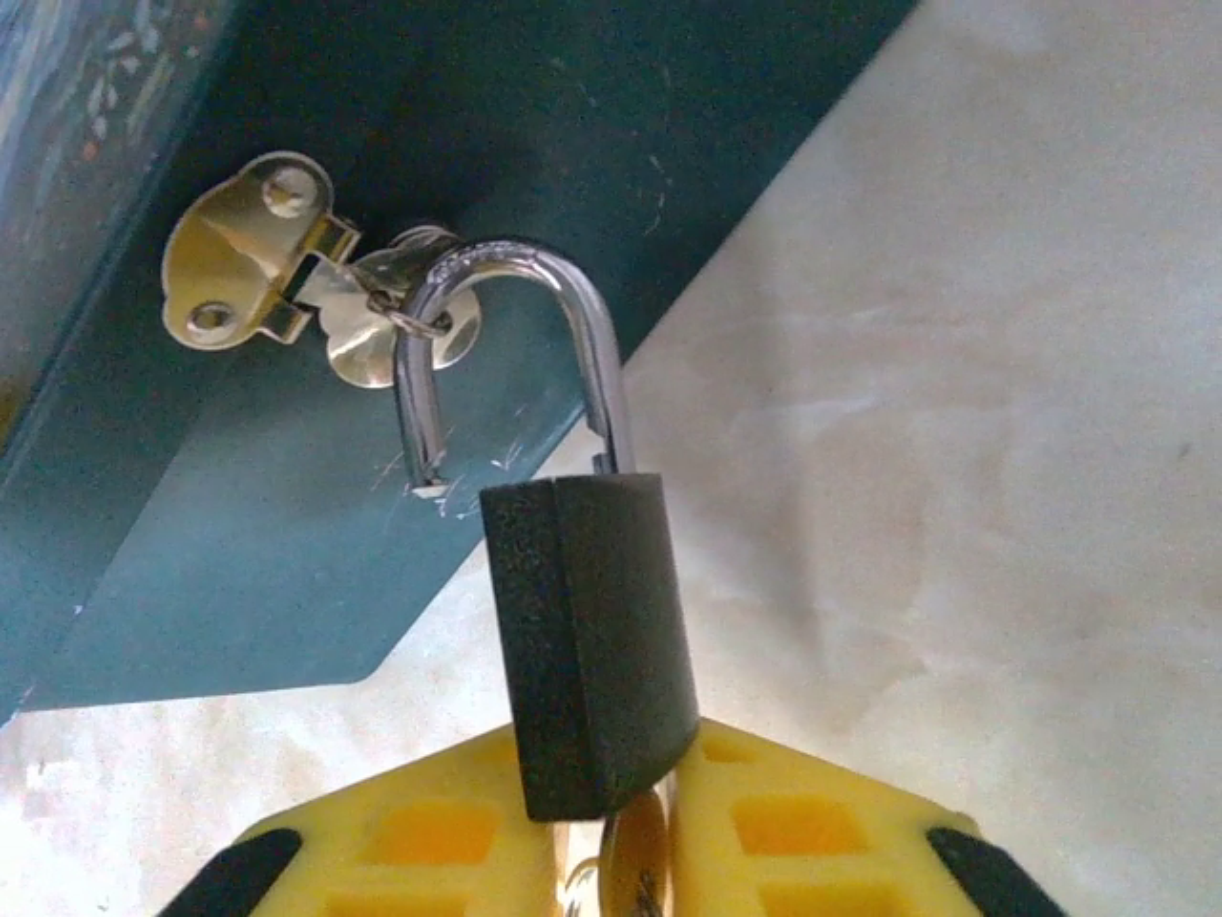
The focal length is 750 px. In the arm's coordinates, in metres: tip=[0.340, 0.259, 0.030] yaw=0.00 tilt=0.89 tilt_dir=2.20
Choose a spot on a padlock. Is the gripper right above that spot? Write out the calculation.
Padlock: pixel (583, 650)
Where the gripper would land: (693, 734)
Offset right in the picture ≈ 0.017 m (measured parallel to the ground, though from here the point appears left of the landing spot)
Offset up in the picture ≈ 0.012 m
Picture right, in the arm's axes = (cos(yaw), sin(yaw)) = (cos(0.00), sin(0.00)) = (1.000, 0.000)
Picture up, in the arm's axes = (-sin(yaw), cos(yaw)) = (0.000, 1.000)
Move = offset right · picture right + offset up · picture up = 0.017 · (1.000, 0.000) + 0.012 · (0.000, 1.000) = (0.017, 0.012) m
New position = tip + move = (0.340, 0.259) + (0.017, 0.012) = (0.357, 0.271) m
Distance to move = √(0.017² + 0.012²) = 0.021 m
Lined up (within 0.02 m)? 0.021 ≥ 0.02, so no
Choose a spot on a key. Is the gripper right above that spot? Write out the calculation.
Key: pixel (621, 870)
Where the gripper would land: (693, 734)
Offset right in the picture ≈ 0.009 m (measured parallel to the ground, though from here the point appears left of the landing spot)
Offset up in the picture ≈ -0.010 m
Picture right, in the arm's axes = (cos(yaw), sin(yaw)) = (cos(0.00), sin(0.00)) = (1.000, 0.000)
Picture up, in the arm's axes = (-sin(yaw), cos(yaw)) = (0.000, 1.000)
Move = offset right · picture right + offset up · picture up = 0.009 · (1.000, 0.000) + (-0.010) · (0.000, 1.000) = (0.009, -0.010) m
New position = tip + move = (0.340, 0.259) + (0.009, -0.010) = (0.349, 0.249) m
Distance to move = √(0.009² + (-0.010)²) = 0.013 m
Lined up (within 0.02 m)? 0.013 < 0.02, so yes
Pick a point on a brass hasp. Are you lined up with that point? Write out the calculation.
Brass hasp: pixel (245, 258)
Where the gripper would land: (693, 734)
Offset right in the picture ≈ -0.009 m
Offset up in the picture ≈ 0.049 m
Picture right, in the arm's axes = (cos(yaw), sin(yaw)) = (cos(0.00), sin(0.00)) = (1.000, 0.000)
Picture up, in the arm's axes = (-sin(yaw), cos(yaw)) = (0.000, 1.000)
Move = offset right · picture right + offset up · picture up = -0.009 · (1.000, 0.000) + 0.049 · (0.000, 1.000) = (-0.009, 0.049) m
New position = tip + move = (0.340, 0.259) + (-0.009, 0.049) = (0.331, 0.308) m
Distance to move = √((-0.009)² + 0.049²) = 0.050 m
Lined up (within 0.02 m)? 0.050 ≥ 0.02, so no
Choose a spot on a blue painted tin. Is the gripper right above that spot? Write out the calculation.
Blue painted tin: pixel (631, 115)
Where the gripper would land: (693, 734)
Offset right in the picture ≈ 0.013 m (measured parallel to the ground, though from here the point appears left of the landing spot)
Offset up in the picture ≈ 0.076 m
Picture right, in the arm's axes = (cos(yaw), sin(yaw)) = (cos(0.00), sin(0.00)) = (1.000, 0.000)
Picture up, in the arm's axes = (-sin(yaw), cos(yaw)) = (0.000, 1.000)
Move = offset right · picture right + offset up · picture up = 0.013 · (1.000, 0.000) + 0.076 · (0.000, 1.000) = (0.013, 0.076) m
New position = tip + move = (0.340, 0.259) + (0.013, 0.076) = (0.353, 0.335) m
Distance to move = √(0.013² + 0.076²) = 0.077 m
Lined up (within 0.02 m)? 0.077 ≥ 0.02, so no
